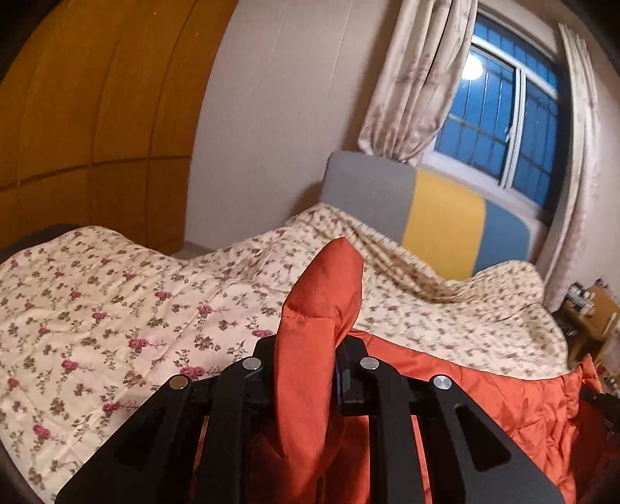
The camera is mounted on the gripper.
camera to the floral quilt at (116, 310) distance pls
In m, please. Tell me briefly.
The camera is separated from the floral quilt at (116, 310) by 0.279 metres.

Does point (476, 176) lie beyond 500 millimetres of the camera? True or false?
True

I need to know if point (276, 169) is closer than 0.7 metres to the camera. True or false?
False

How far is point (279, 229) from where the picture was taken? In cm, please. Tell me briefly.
The range from the camera to point (279, 229) is 79.5 centimetres.

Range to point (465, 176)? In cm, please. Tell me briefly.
The z-distance from the camera to point (465, 176) is 111.9 centimetres.

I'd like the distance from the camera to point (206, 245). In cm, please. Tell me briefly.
Point (206, 245) lies at roughly 158.0 centimetres from the camera.

